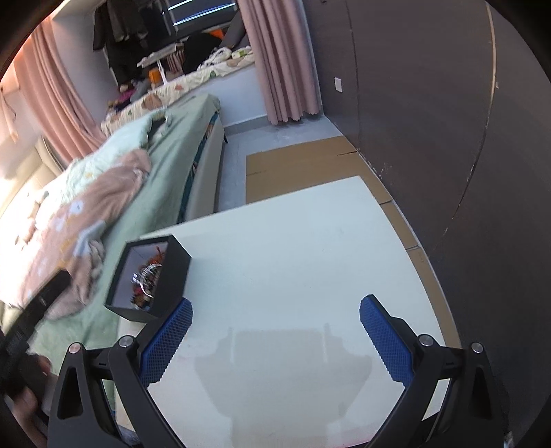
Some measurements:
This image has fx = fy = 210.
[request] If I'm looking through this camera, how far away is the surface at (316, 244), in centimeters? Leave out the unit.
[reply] 28.2
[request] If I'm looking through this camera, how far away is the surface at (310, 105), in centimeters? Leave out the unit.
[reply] 142.8
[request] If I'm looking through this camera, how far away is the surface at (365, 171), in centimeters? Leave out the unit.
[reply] 101.5
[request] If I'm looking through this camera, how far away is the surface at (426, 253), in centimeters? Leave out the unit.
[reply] 65.7
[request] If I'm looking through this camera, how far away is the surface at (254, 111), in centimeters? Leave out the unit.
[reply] 153.5
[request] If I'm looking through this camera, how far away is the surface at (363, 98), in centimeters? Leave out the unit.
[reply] 80.9
